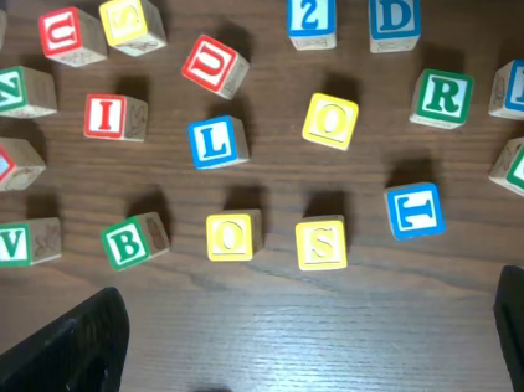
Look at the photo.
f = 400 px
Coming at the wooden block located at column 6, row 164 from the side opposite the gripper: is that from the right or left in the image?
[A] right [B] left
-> B
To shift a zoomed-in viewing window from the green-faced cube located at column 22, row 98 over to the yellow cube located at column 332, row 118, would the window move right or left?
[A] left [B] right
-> B
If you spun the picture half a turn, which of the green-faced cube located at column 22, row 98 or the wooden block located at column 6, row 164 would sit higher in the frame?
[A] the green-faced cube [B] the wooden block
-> B
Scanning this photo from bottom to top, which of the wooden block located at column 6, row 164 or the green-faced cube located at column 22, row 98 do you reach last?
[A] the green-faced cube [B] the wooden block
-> A
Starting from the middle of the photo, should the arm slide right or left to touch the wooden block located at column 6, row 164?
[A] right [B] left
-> B
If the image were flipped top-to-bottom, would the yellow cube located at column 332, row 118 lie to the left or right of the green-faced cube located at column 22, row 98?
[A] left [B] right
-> B
